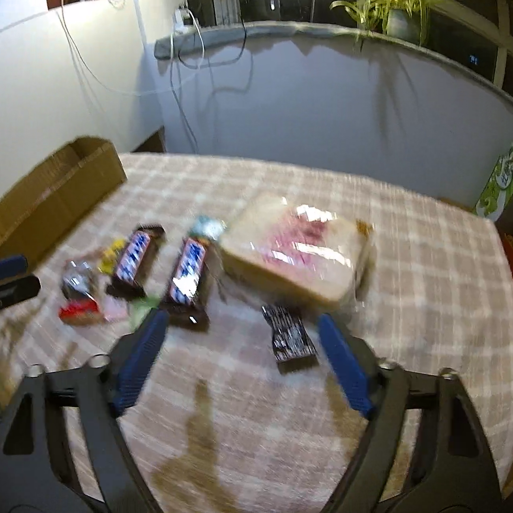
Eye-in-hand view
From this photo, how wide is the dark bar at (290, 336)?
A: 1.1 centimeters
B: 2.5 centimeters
B
